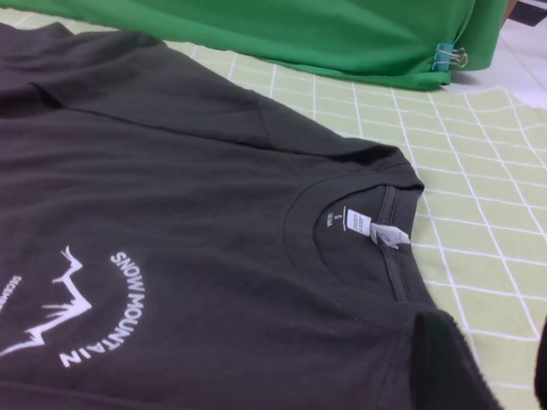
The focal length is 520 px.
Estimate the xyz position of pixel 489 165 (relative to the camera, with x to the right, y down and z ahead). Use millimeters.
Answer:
(212, -39, 497)

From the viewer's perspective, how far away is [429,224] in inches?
15.84

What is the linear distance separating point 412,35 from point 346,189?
0.256m

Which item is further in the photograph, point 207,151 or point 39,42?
point 39,42

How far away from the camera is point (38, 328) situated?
10.98 inches

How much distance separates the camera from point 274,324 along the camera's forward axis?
301mm

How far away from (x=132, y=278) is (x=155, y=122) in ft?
0.641

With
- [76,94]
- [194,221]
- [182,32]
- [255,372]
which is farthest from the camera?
[182,32]

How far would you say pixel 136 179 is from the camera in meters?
0.399

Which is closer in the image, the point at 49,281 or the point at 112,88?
the point at 49,281

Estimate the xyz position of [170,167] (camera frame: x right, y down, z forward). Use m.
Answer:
(-0.081, -0.030, 0.419)

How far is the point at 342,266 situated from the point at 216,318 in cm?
9.8

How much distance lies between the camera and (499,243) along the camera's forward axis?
39.4 centimetres

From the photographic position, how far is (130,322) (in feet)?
0.955

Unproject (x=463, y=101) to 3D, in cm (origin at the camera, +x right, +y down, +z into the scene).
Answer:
(23.2, -12.7, 62.0)

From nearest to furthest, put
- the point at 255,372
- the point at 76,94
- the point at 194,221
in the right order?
the point at 255,372
the point at 194,221
the point at 76,94

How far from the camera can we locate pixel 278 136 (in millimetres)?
484

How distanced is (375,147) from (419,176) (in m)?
0.048

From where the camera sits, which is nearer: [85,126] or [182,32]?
[85,126]

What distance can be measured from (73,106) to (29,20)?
225 mm

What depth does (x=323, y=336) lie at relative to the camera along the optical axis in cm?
29.8

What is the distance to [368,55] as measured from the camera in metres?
0.599

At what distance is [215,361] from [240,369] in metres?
0.014
